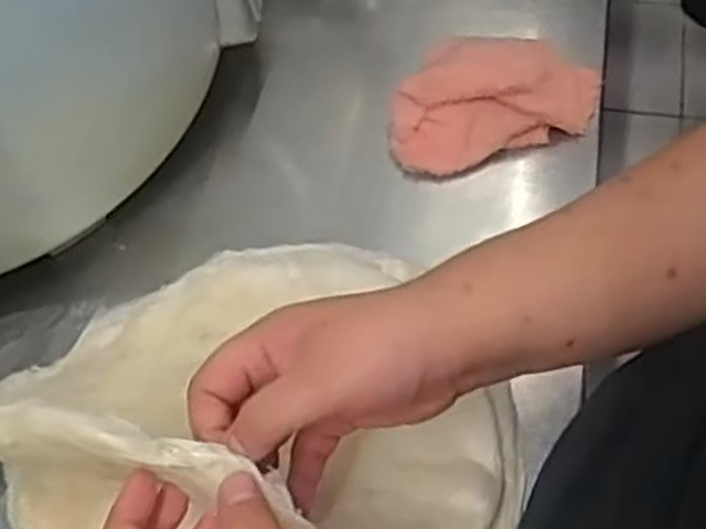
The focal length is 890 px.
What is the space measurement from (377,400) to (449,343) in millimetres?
38

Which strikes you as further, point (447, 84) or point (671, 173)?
point (447, 84)

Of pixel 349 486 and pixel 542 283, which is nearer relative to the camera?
pixel 542 283

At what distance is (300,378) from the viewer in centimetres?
36.7

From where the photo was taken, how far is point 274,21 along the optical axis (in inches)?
27.34

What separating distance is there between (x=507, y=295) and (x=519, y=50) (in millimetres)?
289

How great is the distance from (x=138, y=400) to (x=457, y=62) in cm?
29.4

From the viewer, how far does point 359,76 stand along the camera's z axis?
0.756m

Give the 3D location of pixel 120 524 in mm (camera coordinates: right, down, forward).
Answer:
(-88, 99, 365)

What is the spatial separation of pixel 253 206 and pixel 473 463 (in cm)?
26.9

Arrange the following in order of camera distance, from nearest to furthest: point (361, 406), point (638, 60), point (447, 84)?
point (361, 406) → point (447, 84) → point (638, 60)

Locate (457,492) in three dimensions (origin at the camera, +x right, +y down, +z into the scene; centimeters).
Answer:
(5.4, 11.4, 45.9)

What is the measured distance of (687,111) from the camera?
162.2cm

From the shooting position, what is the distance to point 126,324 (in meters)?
0.559

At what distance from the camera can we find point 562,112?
595 millimetres

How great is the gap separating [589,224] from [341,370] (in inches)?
5.09

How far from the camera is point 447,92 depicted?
23.36 inches

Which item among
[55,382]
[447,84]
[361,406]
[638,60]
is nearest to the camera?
[361,406]

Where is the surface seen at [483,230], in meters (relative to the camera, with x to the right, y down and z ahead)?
(0.086, -0.023, 0.574)

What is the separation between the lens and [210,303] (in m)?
0.555

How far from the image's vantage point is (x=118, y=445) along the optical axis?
381mm

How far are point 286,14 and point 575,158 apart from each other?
0.875ft

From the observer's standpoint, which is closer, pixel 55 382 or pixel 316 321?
pixel 316 321
